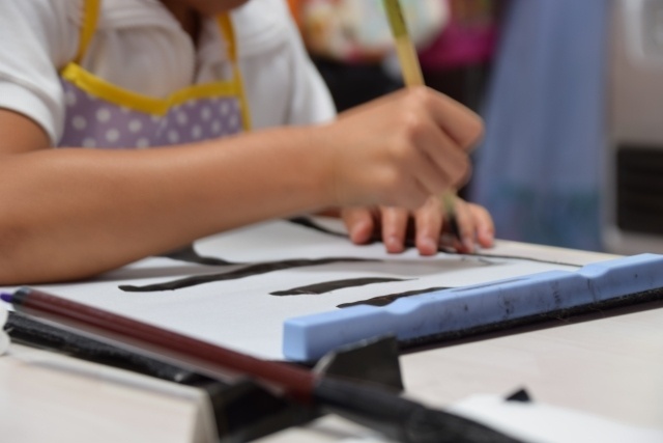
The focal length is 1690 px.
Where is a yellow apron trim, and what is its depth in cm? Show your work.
Location: (140, 99)
Opposite edges: (61, 74), (239, 97)
Size in pixels = sqrt((239 - 61)**2 + (97 - 74)**2) = 179 px
Real size ~ 12.6 cm
Distance = focal length * real size / size in pixels = 1690 * 12.6 / 179 = 119.0 cm
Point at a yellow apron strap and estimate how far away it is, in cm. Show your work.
Location: (235, 65)
Opposite edges: (224, 14), (249, 129)
Size in pixels = sqrt((249 - 224)**2 + (129 - 14)**2) = 118 px
Real size ~ 8.8 cm
Distance = focal length * real size / size in pixels = 1690 * 8.8 / 118 = 126.0 cm
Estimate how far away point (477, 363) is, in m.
0.83
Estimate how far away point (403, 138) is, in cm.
100.5
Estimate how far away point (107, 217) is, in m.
1.02
